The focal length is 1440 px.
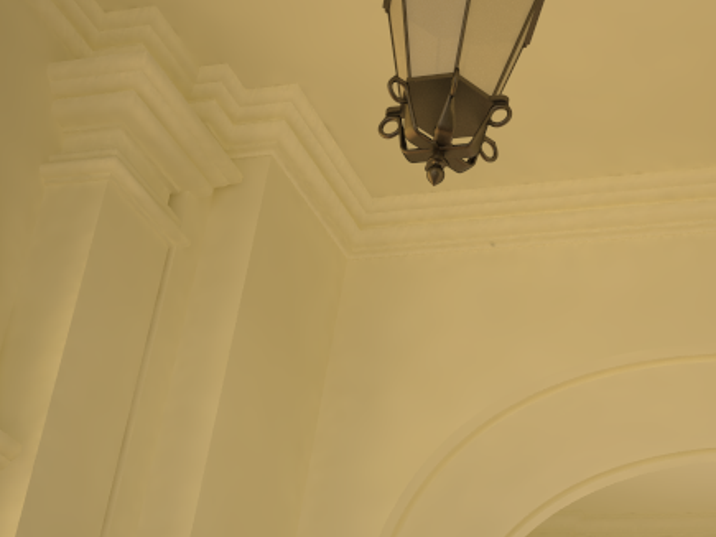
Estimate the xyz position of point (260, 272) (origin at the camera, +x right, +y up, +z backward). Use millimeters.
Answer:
(-498, -34, -7781)

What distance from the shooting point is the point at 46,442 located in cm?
655

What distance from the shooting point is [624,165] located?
314 inches

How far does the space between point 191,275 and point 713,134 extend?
9.20 feet

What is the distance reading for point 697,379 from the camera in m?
7.82

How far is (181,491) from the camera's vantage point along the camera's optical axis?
7044 mm

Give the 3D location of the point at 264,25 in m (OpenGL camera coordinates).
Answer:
(-0.44, 1.16, -7.59)

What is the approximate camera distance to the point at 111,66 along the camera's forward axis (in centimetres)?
734

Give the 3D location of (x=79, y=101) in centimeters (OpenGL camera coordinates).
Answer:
(-131, 76, -742)

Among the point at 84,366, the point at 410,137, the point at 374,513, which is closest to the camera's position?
the point at 410,137

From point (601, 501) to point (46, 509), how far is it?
6.33 metres

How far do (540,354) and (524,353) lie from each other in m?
0.10

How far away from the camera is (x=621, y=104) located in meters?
7.57

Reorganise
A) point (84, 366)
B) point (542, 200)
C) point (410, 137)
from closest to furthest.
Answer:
point (410, 137) → point (84, 366) → point (542, 200)

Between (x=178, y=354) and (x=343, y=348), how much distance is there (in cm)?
121

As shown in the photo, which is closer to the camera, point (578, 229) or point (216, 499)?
point (216, 499)

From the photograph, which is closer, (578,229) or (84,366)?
(84,366)

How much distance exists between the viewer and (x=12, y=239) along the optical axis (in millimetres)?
7079

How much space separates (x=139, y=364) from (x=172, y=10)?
1751mm

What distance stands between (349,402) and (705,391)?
2.00 m

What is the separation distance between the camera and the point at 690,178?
7870 millimetres

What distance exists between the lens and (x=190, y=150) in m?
7.69

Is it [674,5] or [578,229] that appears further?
[578,229]
